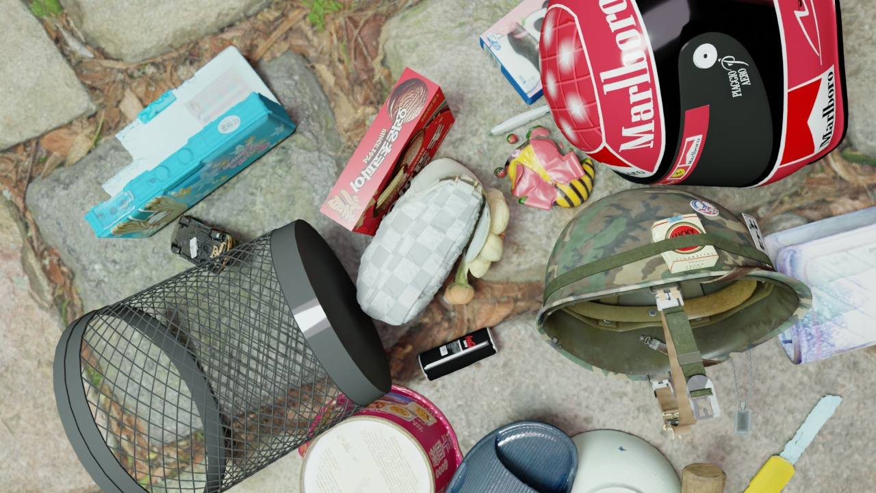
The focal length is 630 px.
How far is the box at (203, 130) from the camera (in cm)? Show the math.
Edges: (84, 218), (266, 86)
Physical size ≈ 24.5 cm
Size in the image = √((266 - 84)² + (218 - 86)²) = 225 px
Depth = focal length × physical size / size in the image = 630 × 24.5 / 225 = 68.6 cm
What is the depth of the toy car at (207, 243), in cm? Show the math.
Edges: (176, 224), (233, 248)
Physical size ≈ 6.9 cm
Size in the image = √((233 - 176)² + (248 - 224)²) = 62 px
Depth = focal length × physical size / size in the image = 630 × 6.9 / 62 = 70.1 cm
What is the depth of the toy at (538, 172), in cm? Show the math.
Edges: (518, 146), (584, 202)
Physical size ≈ 9.0 cm
Size in the image = √((584 - 518)² + (202 - 146)²) = 87 px
Depth = focal length × physical size / size in the image = 630 × 9.0 / 87 = 65.2 cm
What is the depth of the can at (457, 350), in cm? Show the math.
Edges: (421, 369), (494, 339)
Physical size ≈ 8.3 cm
Size in the image = √((494 - 421)² + (369 - 339)²) = 79 px
Depth = focal length × physical size / size in the image = 630 × 8.3 / 79 = 66.2 cm
